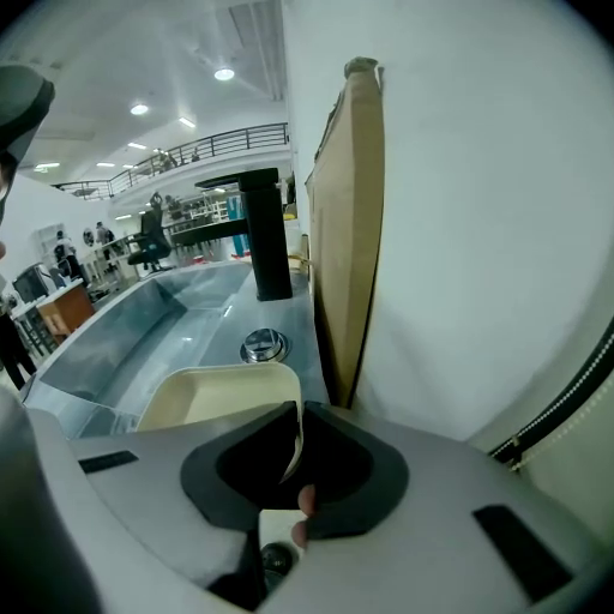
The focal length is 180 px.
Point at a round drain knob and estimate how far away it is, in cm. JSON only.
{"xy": [263, 347], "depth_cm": 17.0}
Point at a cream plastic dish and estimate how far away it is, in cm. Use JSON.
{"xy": [218, 392], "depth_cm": 13.6}
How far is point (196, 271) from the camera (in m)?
0.462
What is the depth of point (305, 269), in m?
0.362
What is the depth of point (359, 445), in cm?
5.8
